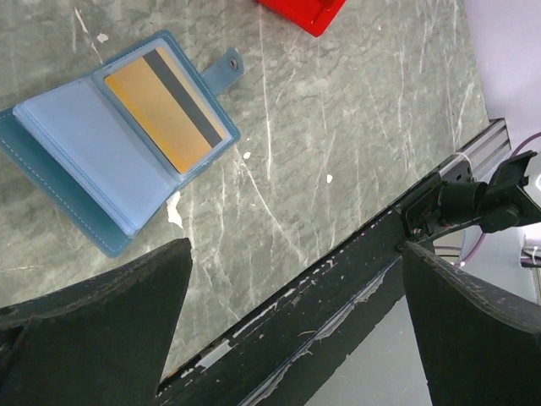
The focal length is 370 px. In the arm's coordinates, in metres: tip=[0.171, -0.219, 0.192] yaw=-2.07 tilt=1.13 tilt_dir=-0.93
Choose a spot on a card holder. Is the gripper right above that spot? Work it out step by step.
Card holder: at (73, 135)
Spot straight below the gripper: (150, 239)
Offset right in the image: about -0.060 m
Offset up in the image: about 0.063 m
Image right, in the arm's axes = (cos(yaw), sin(yaw)) = (cos(-2.07), sin(-2.07)) = (-0.479, -0.878)
Image up, in the arm's axes = (-sin(yaw), cos(yaw)) = (0.878, -0.479)
Move = offset right * image right + offset up * image up = -0.060 * (-0.479, -0.878) + 0.063 * (0.878, -0.479) = (0.084, 0.023) m
Goal = tip + move = (0.171, -0.219) + (0.084, 0.023) = (0.255, -0.196) m
Distance to move = sqrt(0.084^2 + 0.023^2) = 0.087 m
Lined up (within 0.02 m)? 0.087 >= 0.02, so no
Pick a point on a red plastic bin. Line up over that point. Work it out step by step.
Red plastic bin: at (314, 20)
Spot straight below the gripper: (150, 239)
Offset right in the image: about 0.128 m
Offset up in the image: about 0.210 m
Image right, in the arm's axes = (cos(yaw), sin(yaw)) = (cos(-2.07), sin(-2.07)) = (-0.479, -0.878)
Image up, in the arm's axes = (-sin(yaw), cos(yaw)) = (0.878, -0.479)
Move = offset right * image right + offset up * image up = 0.128 * (-0.479, -0.878) + 0.210 * (0.878, -0.479) = (0.123, -0.213) m
Goal = tip + move = (0.171, -0.219) + (0.123, -0.213) = (0.294, -0.432) m
Distance to move = sqrt(0.123^2 + (-0.213)^2) = 0.246 m
Lined up already (within 0.02 m)? 0.246 >= 0.02, so no
